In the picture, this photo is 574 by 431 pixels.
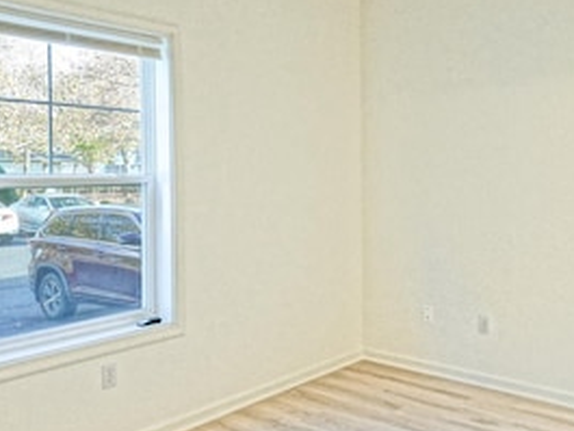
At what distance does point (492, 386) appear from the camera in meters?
3.83

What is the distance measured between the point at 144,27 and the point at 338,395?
7.95 ft

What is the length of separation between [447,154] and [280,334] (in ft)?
5.26

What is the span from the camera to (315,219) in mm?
4164

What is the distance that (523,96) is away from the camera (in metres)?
3.57

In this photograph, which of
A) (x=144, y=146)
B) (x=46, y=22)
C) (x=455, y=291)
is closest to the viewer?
(x=46, y=22)

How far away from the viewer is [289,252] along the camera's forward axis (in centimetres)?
400

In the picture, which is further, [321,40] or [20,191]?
[321,40]

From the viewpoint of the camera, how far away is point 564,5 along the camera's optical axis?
131 inches

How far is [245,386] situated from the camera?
3771 mm

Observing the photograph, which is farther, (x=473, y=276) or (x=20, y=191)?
(x=473, y=276)

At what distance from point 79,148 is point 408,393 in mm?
2394

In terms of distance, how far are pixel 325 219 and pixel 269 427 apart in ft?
4.72

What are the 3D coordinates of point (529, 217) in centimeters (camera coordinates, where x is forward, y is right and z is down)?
(360, 150, 1)

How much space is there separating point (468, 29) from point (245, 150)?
5.39ft

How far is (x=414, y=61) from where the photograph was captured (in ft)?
13.5

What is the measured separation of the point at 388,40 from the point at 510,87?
1018 millimetres

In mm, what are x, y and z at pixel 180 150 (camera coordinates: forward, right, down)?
(3341, -546, -358)

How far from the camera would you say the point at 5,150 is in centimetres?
282

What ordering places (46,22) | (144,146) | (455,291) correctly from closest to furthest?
(46,22) < (144,146) < (455,291)

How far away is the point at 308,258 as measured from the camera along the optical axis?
163 inches

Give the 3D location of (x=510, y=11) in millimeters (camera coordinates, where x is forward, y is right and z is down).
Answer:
(3572, 1394, -1268)

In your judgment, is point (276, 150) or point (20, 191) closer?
point (20, 191)
